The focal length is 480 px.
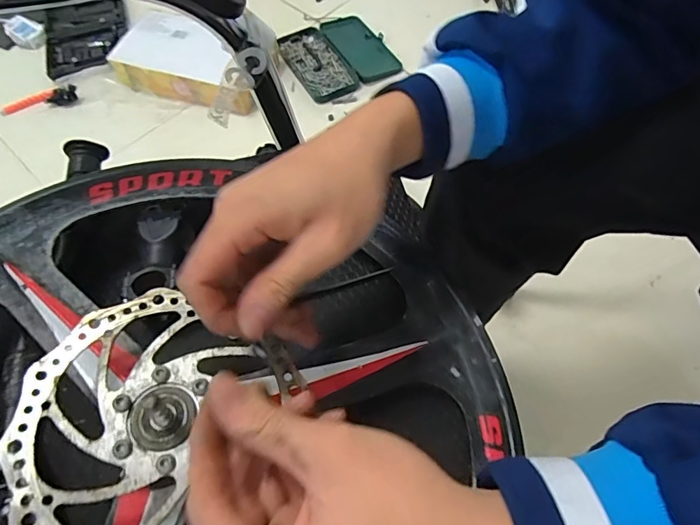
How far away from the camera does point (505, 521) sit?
0.180 meters

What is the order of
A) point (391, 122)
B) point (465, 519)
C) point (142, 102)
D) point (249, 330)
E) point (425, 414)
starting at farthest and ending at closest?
point (142, 102)
point (425, 414)
point (391, 122)
point (249, 330)
point (465, 519)

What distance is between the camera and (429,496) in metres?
0.179

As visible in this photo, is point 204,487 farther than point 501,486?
No

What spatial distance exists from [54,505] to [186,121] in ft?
3.389

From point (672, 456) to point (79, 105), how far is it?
1.297m

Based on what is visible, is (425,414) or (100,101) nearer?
(425,414)

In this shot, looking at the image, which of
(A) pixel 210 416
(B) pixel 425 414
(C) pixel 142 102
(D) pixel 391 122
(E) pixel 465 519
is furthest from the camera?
(C) pixel 142 102

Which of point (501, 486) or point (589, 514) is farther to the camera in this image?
point (501, 486)

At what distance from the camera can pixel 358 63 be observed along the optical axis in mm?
1163

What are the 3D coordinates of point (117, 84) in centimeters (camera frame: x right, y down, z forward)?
(-54.9, -42.2, 112.2)

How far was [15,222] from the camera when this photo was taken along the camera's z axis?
0.340m

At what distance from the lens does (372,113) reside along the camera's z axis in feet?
0.843

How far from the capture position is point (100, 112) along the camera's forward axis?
1.127 metres

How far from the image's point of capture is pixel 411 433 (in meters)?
0.329

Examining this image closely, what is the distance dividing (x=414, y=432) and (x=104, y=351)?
0.666 feet

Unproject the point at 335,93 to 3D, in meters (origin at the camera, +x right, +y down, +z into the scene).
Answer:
(-0.034, -0.398, 1.122)

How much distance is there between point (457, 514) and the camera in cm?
17.7

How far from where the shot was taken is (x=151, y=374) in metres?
0.267

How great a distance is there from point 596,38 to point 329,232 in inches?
7.69

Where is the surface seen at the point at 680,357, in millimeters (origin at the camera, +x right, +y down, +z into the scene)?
(529, 153, 778)

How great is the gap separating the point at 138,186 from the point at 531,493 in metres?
0.333

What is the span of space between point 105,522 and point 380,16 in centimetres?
133.7
